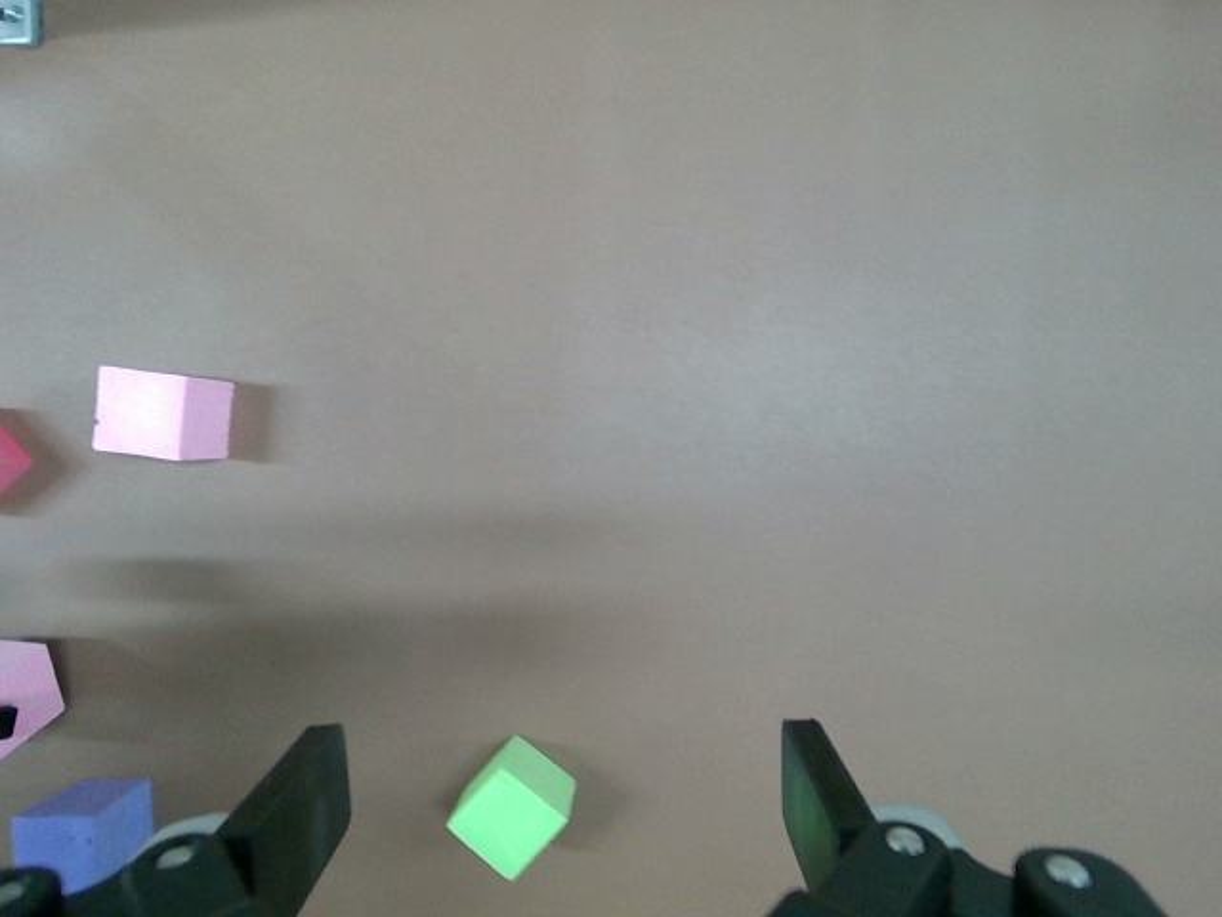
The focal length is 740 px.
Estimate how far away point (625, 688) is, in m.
0.559
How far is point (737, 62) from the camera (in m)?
0.538
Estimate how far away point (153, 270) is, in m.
0.566
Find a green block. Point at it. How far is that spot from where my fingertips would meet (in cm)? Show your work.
Where the fingertips would meet: pixel (566, 730), depth ≈ 16.4 cm
Green block: pixel (510, 807), depth ≈ 50.2 cm
Ahead = object depth − fingertip depth = 50.2 − 16.4 = 33.8 cm
Right of the fingertips ≈ -6.1 cm
Down from the fingertips ≈ 17.6 cm
Straight-line distance = √(ahead² + right² + down²) = √(33.8² + (-6.1)² + 17.6²) = 38.6 cm
